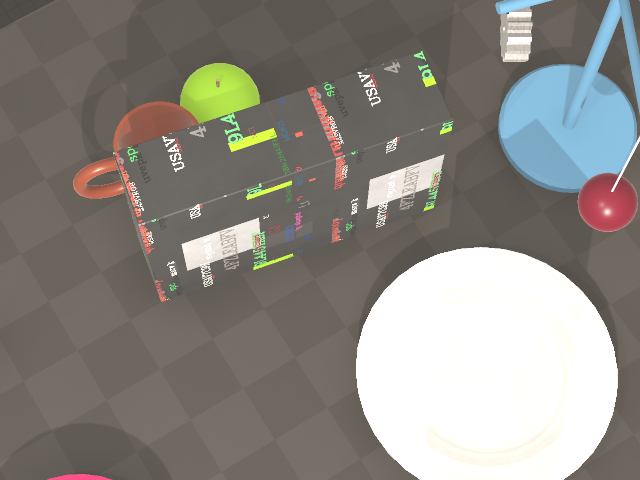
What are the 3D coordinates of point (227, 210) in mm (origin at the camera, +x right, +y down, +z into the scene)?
(-63, -20, 967)

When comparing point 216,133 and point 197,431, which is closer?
point 216,133

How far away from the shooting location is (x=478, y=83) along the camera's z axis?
1155 mm

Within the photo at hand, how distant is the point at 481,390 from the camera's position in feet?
3.475

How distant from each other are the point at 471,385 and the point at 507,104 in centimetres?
23.0

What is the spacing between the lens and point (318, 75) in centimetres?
115.5

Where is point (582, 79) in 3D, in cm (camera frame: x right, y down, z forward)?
(19.3, -11.8, 105.1)

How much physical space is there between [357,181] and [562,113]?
0.707 feet

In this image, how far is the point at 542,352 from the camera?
3.511 ft

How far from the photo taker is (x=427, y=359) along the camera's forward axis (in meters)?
1.067

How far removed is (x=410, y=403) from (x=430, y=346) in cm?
4.7

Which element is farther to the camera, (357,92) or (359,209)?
(359,209)

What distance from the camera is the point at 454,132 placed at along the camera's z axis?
113.9 cm

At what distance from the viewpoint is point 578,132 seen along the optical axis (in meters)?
1.124

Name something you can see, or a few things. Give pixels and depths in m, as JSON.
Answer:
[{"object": "box", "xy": [287, 174], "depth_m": 0.951}, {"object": "plate", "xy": [486, 369], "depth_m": 1.065}]

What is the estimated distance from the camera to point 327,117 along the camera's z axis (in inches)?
38.02

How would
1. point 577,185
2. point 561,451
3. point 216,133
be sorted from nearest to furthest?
1. point 216,133
2. point 561,451
3. point 577,185

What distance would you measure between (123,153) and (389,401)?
0.270 meters
